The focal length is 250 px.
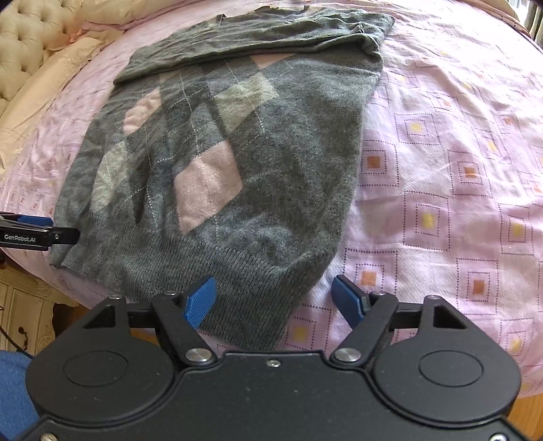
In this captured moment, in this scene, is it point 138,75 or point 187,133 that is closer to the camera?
point 187,133

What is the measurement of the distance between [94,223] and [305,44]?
1.054 ft

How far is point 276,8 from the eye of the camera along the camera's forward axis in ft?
1.12

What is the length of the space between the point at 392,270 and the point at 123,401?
16.5 centimetres

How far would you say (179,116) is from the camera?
0.819ft

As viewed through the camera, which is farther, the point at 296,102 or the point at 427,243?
the point at 296,102

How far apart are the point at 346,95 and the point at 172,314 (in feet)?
0.74

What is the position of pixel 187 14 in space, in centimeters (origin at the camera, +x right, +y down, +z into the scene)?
(-24.7, -58.9, 50.1)

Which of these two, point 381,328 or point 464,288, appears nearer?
point 381,328

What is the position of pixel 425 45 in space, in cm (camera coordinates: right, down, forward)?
(19.9, -23.4, 23.0)

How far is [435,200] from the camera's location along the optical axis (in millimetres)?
168

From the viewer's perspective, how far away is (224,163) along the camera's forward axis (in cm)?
21.3

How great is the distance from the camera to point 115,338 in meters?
0.06

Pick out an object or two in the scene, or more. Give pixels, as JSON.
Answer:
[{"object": "pale cabinet", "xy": [26, 305]}, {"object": "tufted headboard", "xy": [26, 30]}]

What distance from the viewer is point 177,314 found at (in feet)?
0.25

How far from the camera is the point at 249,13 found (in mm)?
352

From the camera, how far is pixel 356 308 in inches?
3.71

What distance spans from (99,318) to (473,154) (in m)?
0.28
